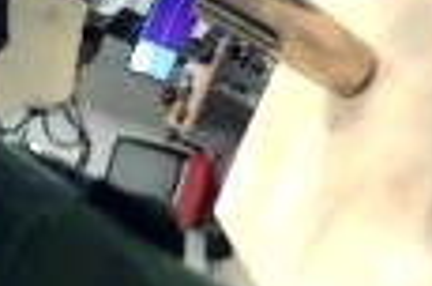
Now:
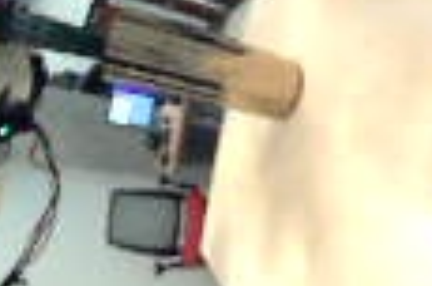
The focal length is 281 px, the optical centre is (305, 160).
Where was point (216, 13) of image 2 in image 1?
out of view
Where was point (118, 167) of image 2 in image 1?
[124, 113]
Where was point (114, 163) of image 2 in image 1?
[121, 109]
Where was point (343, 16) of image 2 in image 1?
[429, 17]
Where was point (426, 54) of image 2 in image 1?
out of view
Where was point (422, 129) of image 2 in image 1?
out of view
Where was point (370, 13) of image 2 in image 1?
out of view
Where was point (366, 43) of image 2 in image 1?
out of view
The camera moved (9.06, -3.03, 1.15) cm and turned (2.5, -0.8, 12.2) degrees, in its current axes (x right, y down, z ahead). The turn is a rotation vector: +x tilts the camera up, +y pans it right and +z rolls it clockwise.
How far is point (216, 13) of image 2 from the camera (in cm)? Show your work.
Match in image 1: out of view, so can't triangulate
Depth by eye ~ 379.2 cm
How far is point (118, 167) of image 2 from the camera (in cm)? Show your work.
Match in image 1: (124, 113)
Lens distortion: too large to triangulate
Depth by eye ~ 215.6 cm
